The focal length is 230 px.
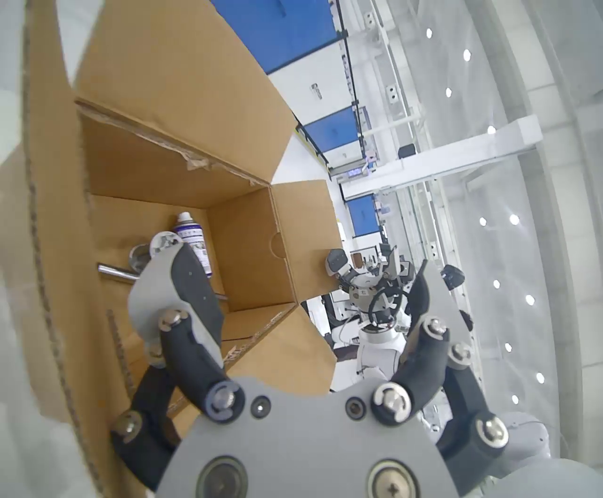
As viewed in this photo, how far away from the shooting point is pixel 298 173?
3.596 meters

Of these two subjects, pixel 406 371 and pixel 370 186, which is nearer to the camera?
pixel 406 371

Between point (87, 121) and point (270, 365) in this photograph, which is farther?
point (270, 365)

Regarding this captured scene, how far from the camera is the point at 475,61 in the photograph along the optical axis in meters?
4.027

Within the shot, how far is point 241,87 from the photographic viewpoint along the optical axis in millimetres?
240

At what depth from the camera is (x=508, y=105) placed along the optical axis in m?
3.754

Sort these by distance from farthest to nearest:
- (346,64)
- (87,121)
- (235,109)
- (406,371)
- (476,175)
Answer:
1. (476,175)
2. (346,64)
3. (235,109)
4. (87,121)
5. (406,371)

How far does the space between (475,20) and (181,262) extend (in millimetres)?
6440

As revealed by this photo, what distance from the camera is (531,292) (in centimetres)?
450.4

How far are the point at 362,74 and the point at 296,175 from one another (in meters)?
3.665

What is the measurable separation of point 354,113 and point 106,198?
410.5cm

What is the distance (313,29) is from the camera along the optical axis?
7.017 ft

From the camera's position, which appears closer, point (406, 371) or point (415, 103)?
point (406, 371)

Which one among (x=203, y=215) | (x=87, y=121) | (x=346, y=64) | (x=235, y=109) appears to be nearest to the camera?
(x=87, y=121)

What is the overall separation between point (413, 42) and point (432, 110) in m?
1.675

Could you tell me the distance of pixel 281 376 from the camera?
10.51 inches

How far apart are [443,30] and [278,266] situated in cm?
699.8

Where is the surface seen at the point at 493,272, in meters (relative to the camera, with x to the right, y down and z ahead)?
(4.684, 0.591, 5.490)

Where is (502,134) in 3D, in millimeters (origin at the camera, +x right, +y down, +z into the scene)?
(3545, -2092, 3850)

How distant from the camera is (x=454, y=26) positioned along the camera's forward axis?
13.656ft

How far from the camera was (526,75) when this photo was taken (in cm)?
319.3

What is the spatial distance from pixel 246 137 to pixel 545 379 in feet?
24.067

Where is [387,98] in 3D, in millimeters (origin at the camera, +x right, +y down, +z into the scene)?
(1897, -3581, 5219)
